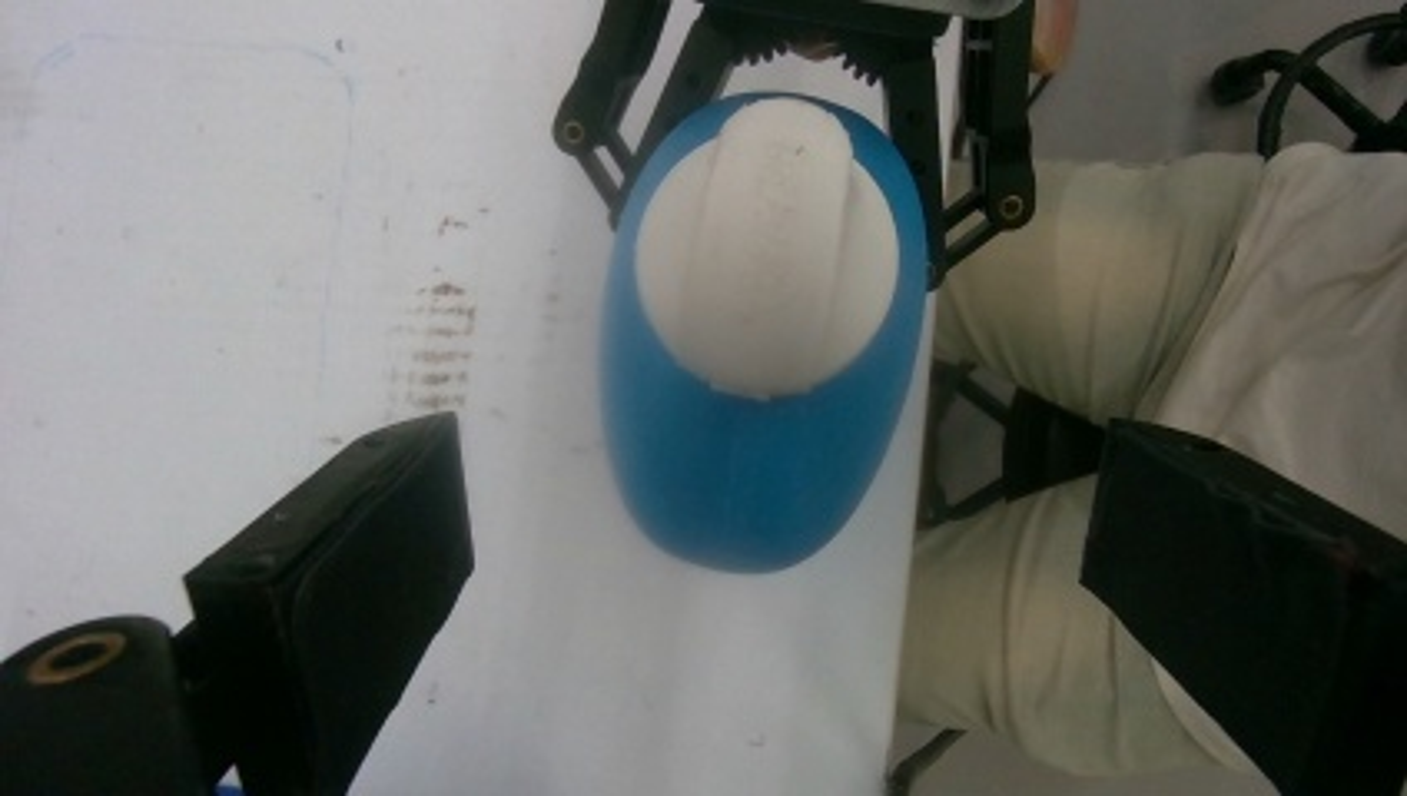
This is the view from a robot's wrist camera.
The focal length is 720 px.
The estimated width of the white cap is 3.4 centimeters.
